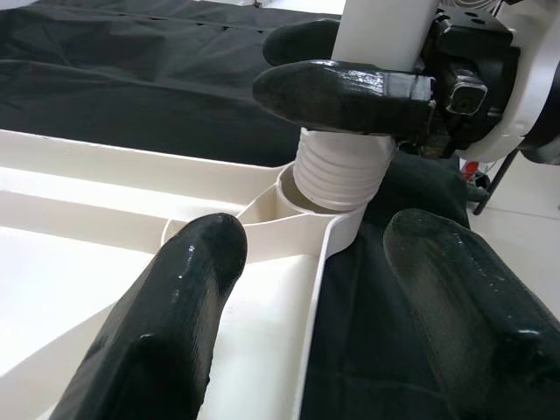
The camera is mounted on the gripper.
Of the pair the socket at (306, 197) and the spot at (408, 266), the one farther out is the socket at (306, 197).
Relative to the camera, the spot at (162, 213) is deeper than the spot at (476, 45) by 9 centimeters.
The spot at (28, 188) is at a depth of 24 centimeters.
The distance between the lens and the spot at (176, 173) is 23 centimeters.
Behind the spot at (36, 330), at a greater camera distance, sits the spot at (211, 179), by 6 centimeters.
